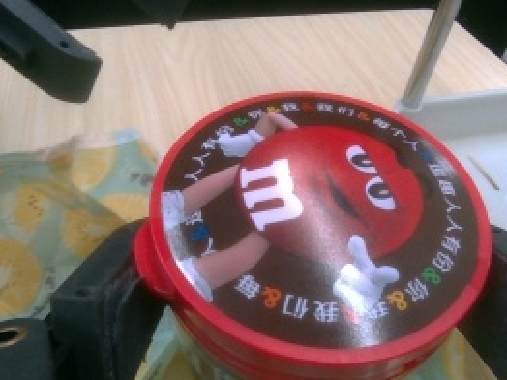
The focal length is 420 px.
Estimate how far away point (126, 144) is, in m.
0.202
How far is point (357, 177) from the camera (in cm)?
6.9
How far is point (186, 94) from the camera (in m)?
0.392
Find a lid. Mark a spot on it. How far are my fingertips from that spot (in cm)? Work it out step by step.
Where the fingertips would meet: at (299, 237), depth ≈ 11.2 cm
Lid: at (320, 223), depth ≈ 6.3 cm
Forward = object depth - fingertip depth = 6.3 - 11.2 = -4.9 cm
Right of the fingertips ≈ -0.1 cm
Down from the fingertips ≈ -0.5 cm
Distance = sqrt(forward^2 + right^2 + down^2) = sqrt((-4.9)^2 + (-0.1)^2 + (-0.5)^2) = 4.9 cm
